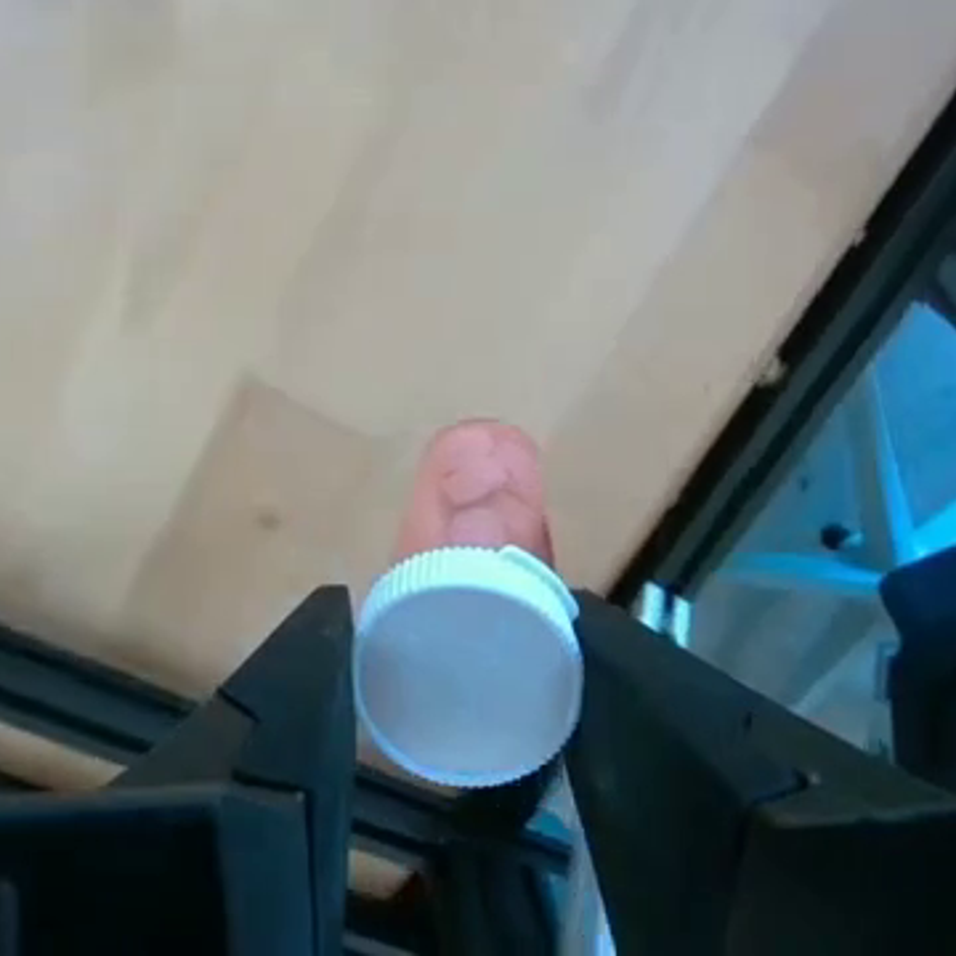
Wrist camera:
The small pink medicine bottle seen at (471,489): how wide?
23 millimetres
